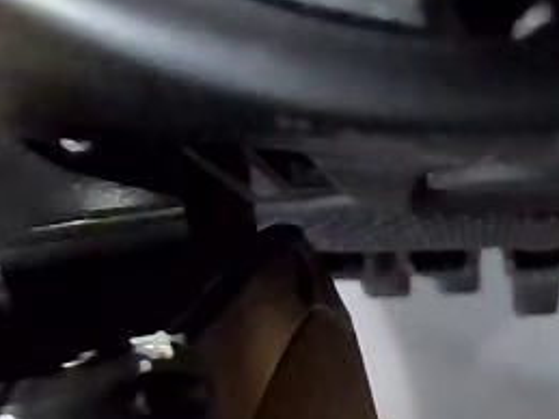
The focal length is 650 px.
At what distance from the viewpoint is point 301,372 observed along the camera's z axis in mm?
65

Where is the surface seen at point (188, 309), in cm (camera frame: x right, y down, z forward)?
(-0.8, 0.9, 6.1)

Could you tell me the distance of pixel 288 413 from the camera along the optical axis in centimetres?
6.2

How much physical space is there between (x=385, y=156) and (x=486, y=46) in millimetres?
14

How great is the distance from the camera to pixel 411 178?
6.6 centimetres

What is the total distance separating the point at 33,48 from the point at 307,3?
0.02 meters

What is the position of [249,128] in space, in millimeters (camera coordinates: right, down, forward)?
(-2, -7, 60)

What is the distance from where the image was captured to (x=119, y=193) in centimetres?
6.9

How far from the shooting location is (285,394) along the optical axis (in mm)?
62

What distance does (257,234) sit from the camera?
2.93 inches

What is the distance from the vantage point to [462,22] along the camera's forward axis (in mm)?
51

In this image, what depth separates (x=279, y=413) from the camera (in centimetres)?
6.1

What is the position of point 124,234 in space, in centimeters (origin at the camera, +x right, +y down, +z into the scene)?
(-1.5, 0.3, 6.9)

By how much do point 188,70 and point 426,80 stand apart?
1.8cm

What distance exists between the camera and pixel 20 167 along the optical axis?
2.82 inches
